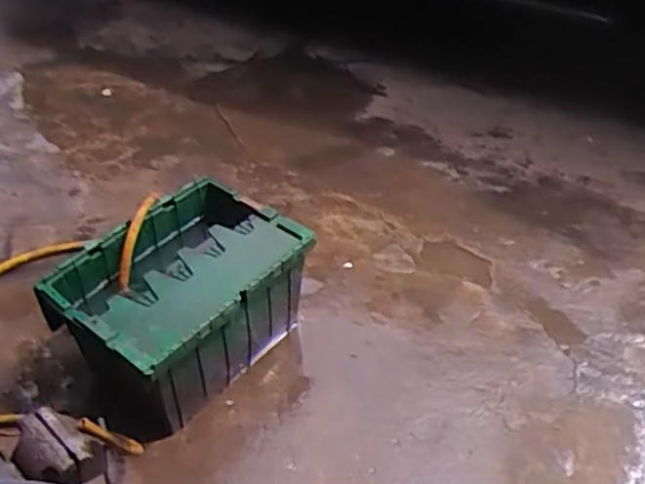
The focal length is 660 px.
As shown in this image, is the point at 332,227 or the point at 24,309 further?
the point at 332,227

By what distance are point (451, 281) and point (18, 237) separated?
5.116 feet

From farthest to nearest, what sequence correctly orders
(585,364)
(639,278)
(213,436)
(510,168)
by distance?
1. (510,168)
2. (639,278)
3. (585,364)
4. (213,436)

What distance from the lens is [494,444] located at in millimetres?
1733

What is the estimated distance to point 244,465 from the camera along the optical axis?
167.9cm

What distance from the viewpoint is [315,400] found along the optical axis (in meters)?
1.85

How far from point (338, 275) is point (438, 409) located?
657mm

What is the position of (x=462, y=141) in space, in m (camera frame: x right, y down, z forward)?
(0.609, -0.441, 2.898)

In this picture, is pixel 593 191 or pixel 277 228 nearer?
pixel 277 228

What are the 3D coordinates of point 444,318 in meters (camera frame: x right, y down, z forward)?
(0.384, 0.241, 2.093)

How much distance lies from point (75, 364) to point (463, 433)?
118.3 centimetres

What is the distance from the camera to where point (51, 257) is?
2.25 meters

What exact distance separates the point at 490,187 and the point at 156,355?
1678 millimetres

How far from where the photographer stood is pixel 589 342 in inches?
79.41

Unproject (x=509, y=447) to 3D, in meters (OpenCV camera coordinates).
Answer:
(0.487, 0.533, 1.725)

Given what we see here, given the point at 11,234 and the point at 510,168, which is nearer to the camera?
the point at 11,234

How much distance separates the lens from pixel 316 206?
251.8 cm

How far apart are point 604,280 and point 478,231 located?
0.46 m

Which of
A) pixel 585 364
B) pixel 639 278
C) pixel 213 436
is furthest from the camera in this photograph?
pixel 639 278

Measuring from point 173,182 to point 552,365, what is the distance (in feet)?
5.21

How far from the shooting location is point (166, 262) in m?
2.00

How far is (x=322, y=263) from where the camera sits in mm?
2360

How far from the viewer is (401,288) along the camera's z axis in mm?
2184
